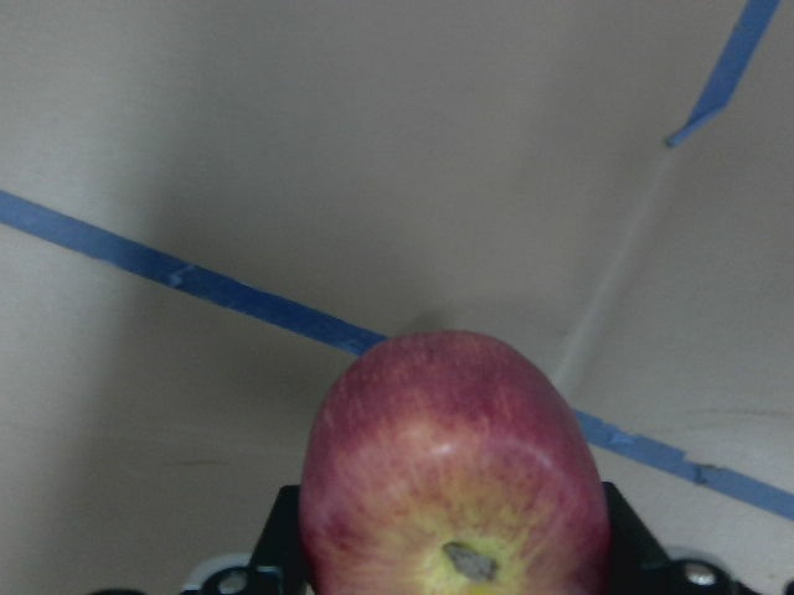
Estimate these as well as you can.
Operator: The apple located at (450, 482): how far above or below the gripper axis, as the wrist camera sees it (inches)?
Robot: 0.9 in up.
